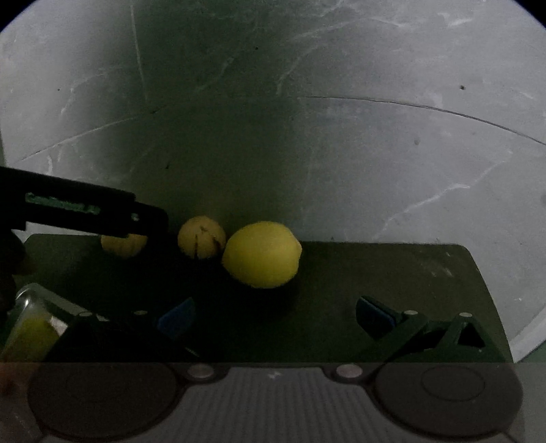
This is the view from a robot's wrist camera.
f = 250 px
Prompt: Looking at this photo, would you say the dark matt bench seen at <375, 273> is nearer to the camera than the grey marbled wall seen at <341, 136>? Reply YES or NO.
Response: NO.

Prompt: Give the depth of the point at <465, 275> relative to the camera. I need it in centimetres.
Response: Around 19.1 centimetres.

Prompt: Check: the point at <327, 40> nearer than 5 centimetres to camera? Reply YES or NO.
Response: NO.

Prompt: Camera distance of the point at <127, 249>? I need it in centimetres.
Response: Around 22.8 centimetres.

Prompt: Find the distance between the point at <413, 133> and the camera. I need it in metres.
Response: Around 0.163 metres.

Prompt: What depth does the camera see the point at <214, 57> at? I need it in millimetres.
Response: Around 148 millimetres.

